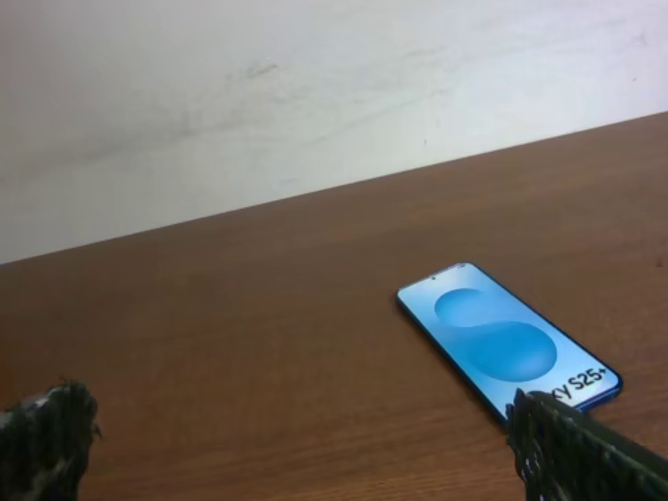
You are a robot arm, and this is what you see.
1. What's the camera's distance to the surface at <272, 209> (metres)?
0.615 meters
2. Which of the surface at <624, 393> and the surface at <366, 347> is at the greater distance from the camera?
The surface at <366, 347>
3. Can you tell how far the surface at <298, 340> is from the camera (metres)?
0.378 meters
4. Could you estimate how far the surface at <202, 153> is from the camera (metres)?
0.596 meters
5. Which is the closer of the two, the surface at <238, 124> or the surface at <649, 479>?
The surface at <649, 479>
6. Straight-line distance, the surface at <624, 393> to the surface at <272, 209> (metres)?
0.449 meters
7. Give an estimate of the distance between the surface at <298, 340> and the surface at <238, 124>. Give it in metres.
0.326 meters
